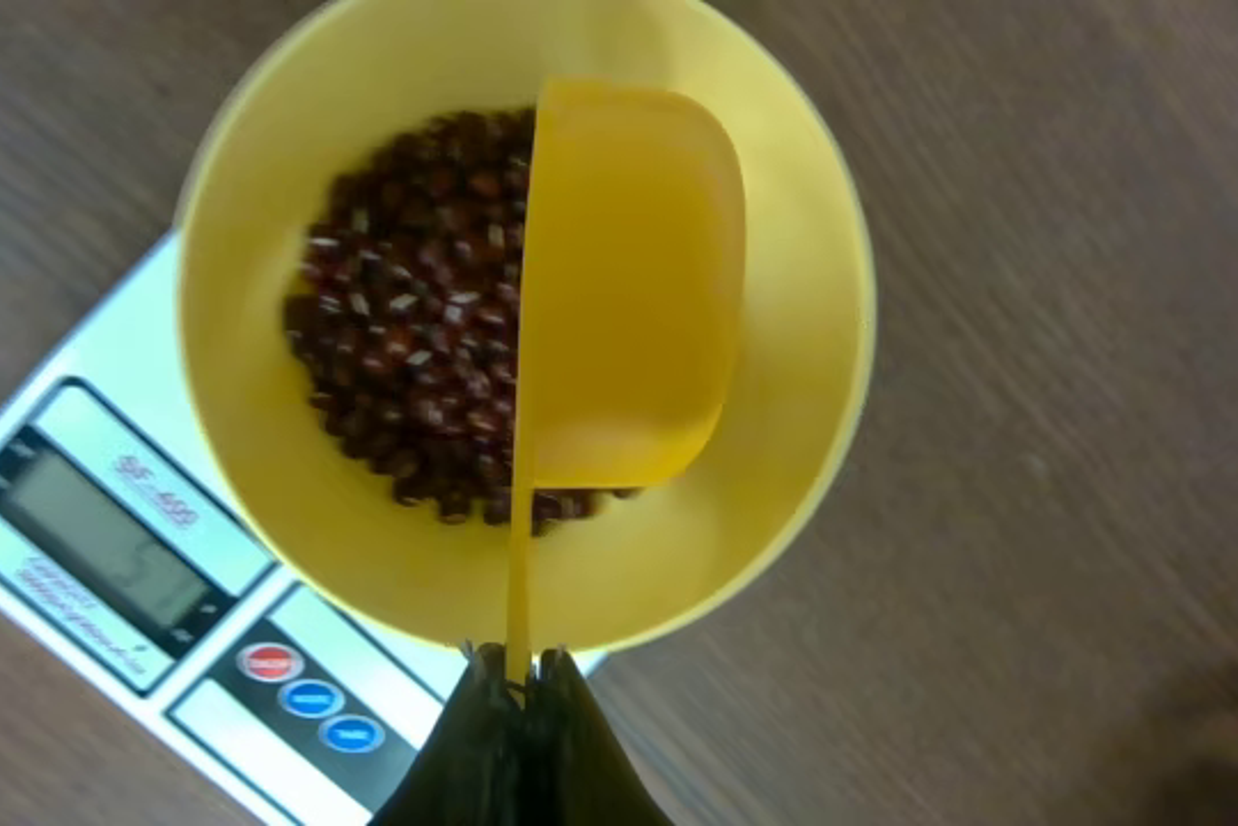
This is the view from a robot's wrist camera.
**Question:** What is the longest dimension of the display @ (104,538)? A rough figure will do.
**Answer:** Roughly 5 cm

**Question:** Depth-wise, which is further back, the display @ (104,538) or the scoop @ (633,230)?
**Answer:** The display

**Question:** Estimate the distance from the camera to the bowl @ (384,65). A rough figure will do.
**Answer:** Roughly 13 cm

